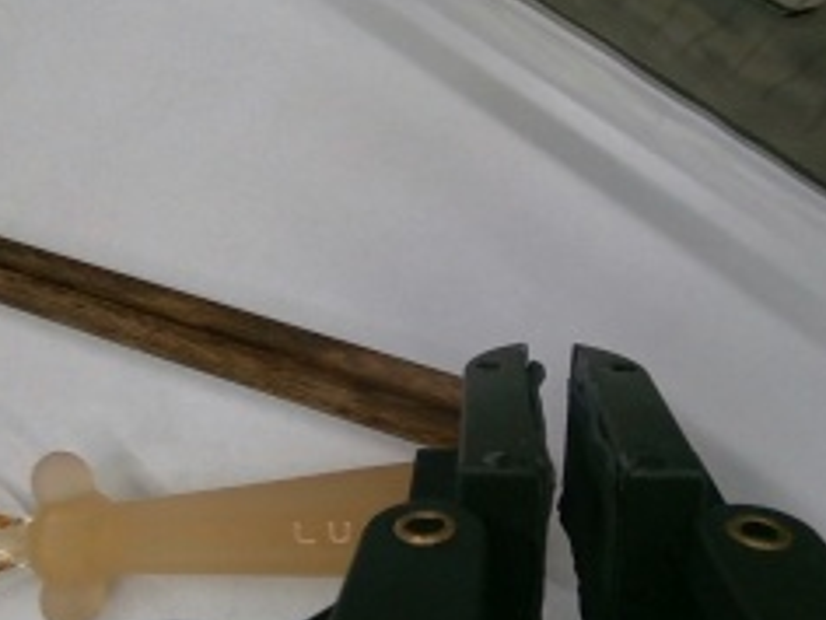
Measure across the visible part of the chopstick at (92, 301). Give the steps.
Real size ≈ 1.2 cm
Edge pixels: (84, 331), (102, 271)
Size in pixels = √((102 − 84)² + (331 − 271)²) = 63 px
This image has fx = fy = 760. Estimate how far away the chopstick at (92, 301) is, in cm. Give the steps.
Distance from the camera = focal length × real size / size in pixels = 760 × 1.2 / 63 = 14.5 cm
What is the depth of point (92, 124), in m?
0.163
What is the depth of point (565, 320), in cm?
14.1
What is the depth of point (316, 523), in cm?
10.0
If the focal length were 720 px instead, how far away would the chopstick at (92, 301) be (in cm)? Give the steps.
Distance from the camera = focal length × real size / size in pixels = 720 × 1.2 / 63 = 13.7 cm
